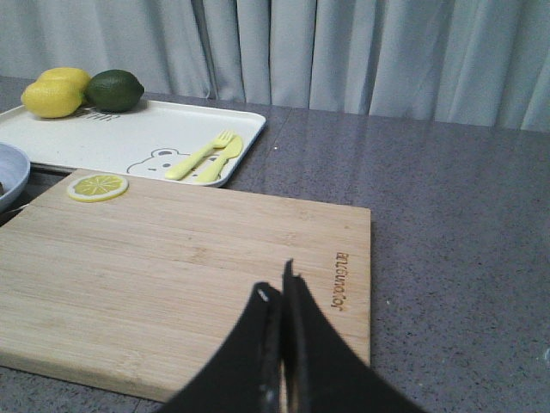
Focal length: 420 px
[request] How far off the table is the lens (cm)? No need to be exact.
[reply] 24 centimetres
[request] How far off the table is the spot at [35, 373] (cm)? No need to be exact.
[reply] 0 centimetres
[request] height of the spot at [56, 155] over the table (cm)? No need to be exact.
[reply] 0 centimetres
